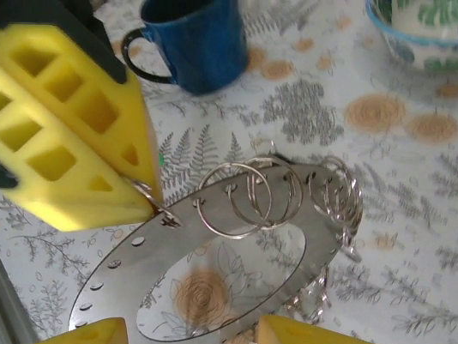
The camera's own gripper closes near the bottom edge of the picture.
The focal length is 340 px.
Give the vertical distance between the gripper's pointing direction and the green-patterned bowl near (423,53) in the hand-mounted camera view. up 7.0 cm
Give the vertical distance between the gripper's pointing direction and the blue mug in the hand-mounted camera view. up 8.4 cm
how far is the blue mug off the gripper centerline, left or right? right 0.9 cm
